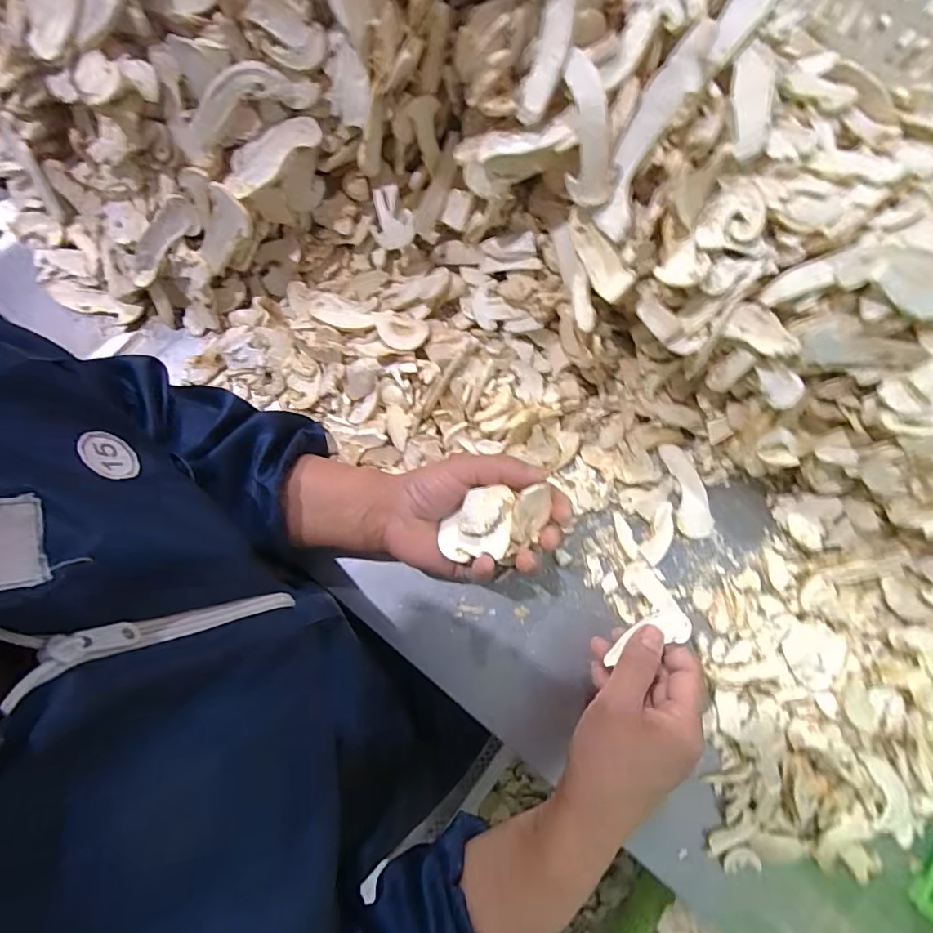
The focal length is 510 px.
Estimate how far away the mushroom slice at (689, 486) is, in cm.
42.9
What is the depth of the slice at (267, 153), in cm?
38.3
